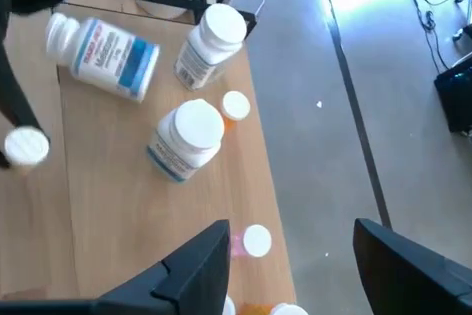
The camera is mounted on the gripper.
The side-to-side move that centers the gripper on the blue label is 14.2cm to the left.
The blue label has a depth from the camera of 25.2cm.
